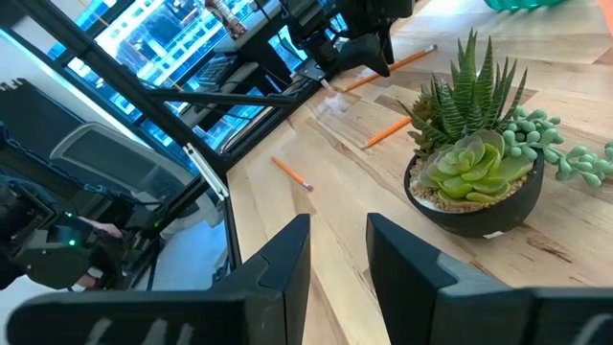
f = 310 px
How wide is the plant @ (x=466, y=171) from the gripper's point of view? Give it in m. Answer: 0.058 m wide.
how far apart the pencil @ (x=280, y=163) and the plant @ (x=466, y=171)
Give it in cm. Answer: Around 39.7 cm.
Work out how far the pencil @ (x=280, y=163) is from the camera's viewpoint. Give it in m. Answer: The pencil @ (x=280, y=163) sits about 0.577 m away.
